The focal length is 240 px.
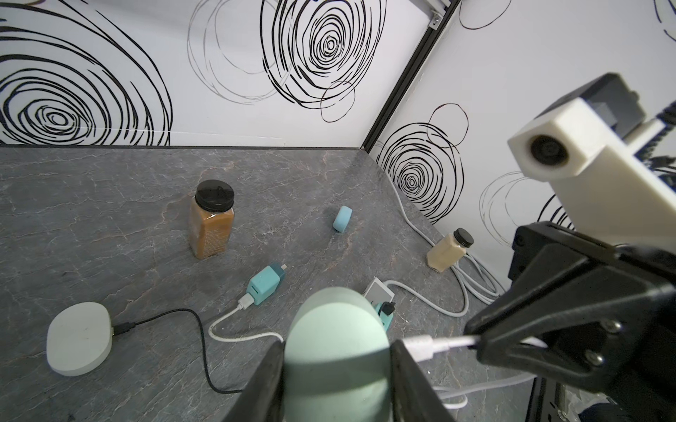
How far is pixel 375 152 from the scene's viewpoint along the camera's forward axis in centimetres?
88.8

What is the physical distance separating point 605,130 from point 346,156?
658 mm

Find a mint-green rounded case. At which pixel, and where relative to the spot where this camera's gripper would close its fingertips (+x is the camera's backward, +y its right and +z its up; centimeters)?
(336, 329), offset (1.4, 0.0, 1.3)

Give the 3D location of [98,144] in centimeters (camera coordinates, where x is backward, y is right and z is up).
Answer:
(-40.9, -41.0, 11.2)

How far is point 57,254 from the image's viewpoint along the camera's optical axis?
269 mm

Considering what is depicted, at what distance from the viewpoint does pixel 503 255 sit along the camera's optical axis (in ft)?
2.133

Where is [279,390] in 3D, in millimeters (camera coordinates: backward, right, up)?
(-79, -19, -56)

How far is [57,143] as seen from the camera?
376mm

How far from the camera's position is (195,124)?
48.7cm

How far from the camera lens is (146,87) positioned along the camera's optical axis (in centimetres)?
40.4

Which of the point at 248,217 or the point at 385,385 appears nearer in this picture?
the point at 385,385

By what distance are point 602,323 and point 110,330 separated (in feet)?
1.247

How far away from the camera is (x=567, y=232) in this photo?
0.165m

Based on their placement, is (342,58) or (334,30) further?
(342,58)

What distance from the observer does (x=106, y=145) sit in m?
0.406

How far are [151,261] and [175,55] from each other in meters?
0.321

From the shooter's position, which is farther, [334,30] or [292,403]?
[334,30]

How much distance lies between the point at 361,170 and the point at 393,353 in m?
0.674
